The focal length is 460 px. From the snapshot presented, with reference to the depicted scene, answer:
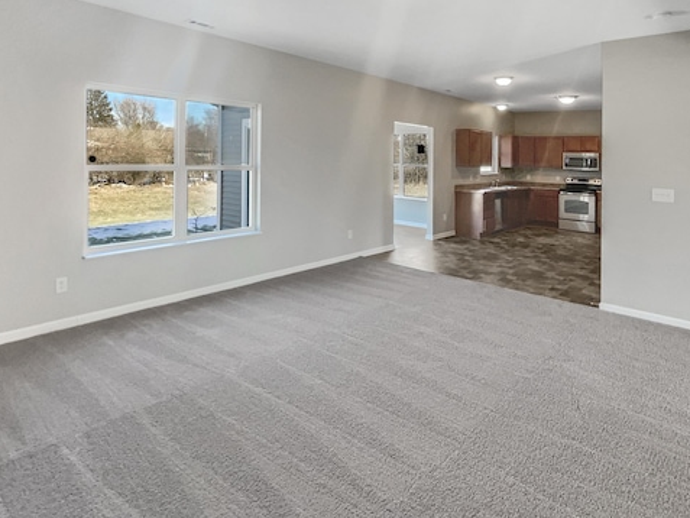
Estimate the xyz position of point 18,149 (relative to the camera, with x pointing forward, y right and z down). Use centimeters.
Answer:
(369, -252, -86)

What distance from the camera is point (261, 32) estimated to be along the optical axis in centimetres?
456

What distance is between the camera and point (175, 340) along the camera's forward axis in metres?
3.75

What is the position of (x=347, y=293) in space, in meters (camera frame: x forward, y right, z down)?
(4.99, 0.04, 0.36)

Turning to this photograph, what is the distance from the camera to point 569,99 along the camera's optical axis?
26.1 ft

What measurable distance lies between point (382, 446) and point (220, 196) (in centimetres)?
379

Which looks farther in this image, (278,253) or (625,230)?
(278,253)

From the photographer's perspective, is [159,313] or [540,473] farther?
[159,313]

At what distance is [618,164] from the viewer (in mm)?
4255

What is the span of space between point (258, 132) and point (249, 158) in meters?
0.32

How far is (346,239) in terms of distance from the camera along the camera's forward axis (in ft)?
21.5

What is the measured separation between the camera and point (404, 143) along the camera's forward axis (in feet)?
32.1

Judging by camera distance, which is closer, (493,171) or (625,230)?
(625,230)

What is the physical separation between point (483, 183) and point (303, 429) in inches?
328

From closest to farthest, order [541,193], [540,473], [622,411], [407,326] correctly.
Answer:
[540,473]
[622,411]
[407,326]
[541,193]

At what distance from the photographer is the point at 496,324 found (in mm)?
4001

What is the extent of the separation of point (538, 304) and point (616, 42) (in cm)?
267

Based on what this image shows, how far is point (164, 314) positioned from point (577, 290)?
4.42 meters

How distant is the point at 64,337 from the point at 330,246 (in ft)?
10.9

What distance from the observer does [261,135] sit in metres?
5.33

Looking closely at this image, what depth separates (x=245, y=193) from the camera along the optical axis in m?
5.45

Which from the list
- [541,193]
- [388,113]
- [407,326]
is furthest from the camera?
[541,193]

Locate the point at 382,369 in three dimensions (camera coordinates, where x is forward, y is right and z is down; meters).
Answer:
(3.17, 0.27, 0.76)
